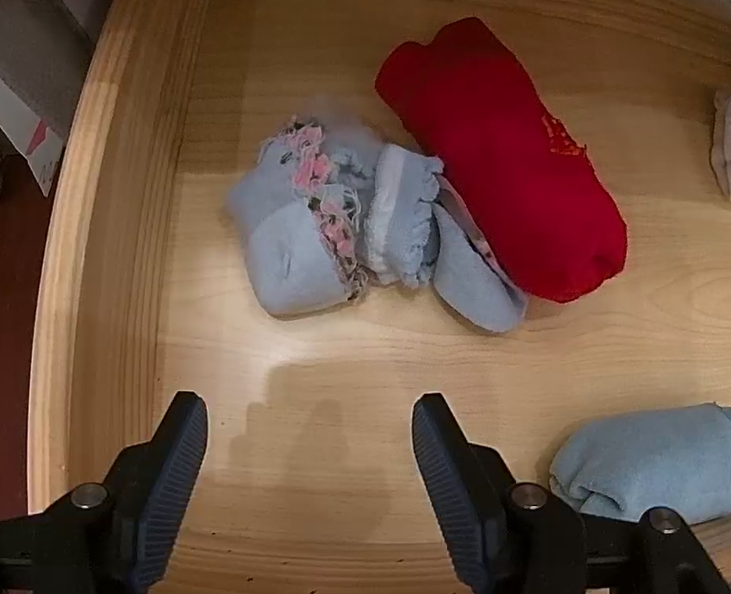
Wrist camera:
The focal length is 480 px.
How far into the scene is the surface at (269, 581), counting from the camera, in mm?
132 mm.
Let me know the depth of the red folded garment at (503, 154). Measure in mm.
165 mm.
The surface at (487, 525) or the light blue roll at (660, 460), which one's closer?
The surface at (487, 525).
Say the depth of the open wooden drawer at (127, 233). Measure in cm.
15.4 cm.
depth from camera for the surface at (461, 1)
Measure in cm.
23.0 cm.
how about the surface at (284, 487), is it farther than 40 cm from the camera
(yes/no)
No.
